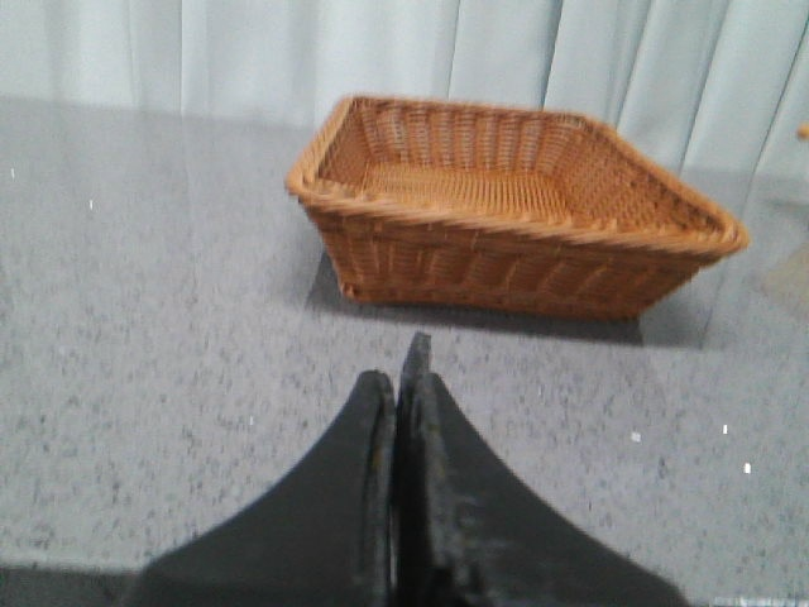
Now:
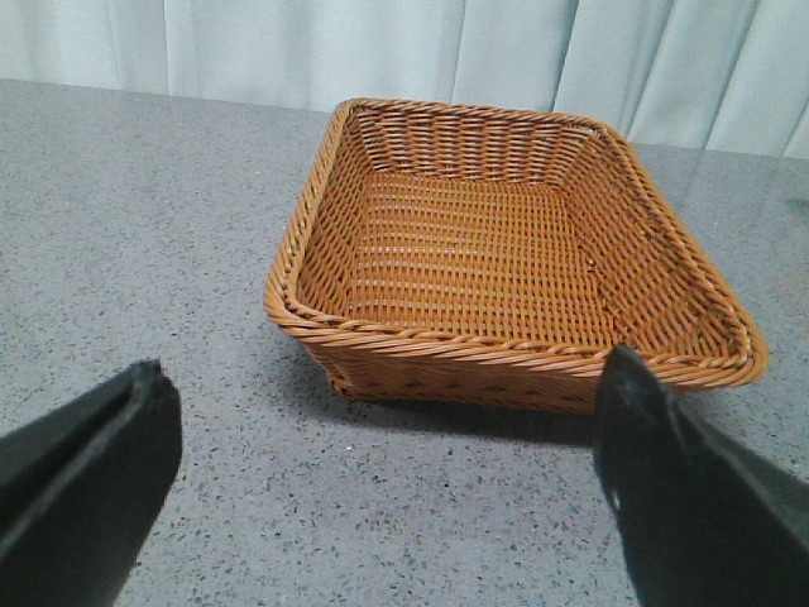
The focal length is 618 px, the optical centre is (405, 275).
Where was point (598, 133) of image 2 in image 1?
[582, 125]
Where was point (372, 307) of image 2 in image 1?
hidden
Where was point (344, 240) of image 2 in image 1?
hidden
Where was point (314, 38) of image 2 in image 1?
[318, 62]
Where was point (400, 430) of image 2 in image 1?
[409, 324]
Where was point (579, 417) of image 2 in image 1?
[579, 322]
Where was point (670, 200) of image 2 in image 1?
hidden
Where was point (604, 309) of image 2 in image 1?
hidden
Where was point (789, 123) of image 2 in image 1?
[758, 141]
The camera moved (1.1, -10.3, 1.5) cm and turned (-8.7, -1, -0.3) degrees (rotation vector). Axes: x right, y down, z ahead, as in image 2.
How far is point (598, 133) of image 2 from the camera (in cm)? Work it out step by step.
Match in image 1: (582, 125)
Lens distortion: small
Corrected for the turn = (582, 125) rotated by (8.7, 1, 0.3) degrees = (604, 21)
Parallax in y = 21 - 133 = -112 px
Pixels from centre = 21 - 275 = -254 px
Depth = (focal length * move down - pixels from centre * move ahead) / parallax = (618 * (-10.3) - (-254) * 1.5) / (-112) = (-6365.4 - (-381)) / (-112) = -5984.4 / (-112) = 53.4 cm
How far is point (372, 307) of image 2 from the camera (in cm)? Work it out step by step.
Match in image 1: hidden, so can't triangulate
Depth ~ 38.3 cm
